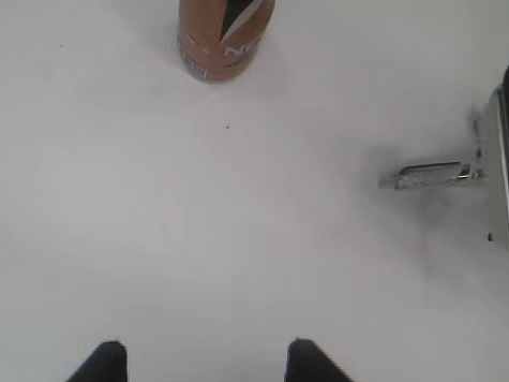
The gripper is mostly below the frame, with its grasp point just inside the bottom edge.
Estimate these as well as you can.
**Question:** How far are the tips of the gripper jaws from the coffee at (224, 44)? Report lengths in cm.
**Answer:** Roughly 24.5 cm.

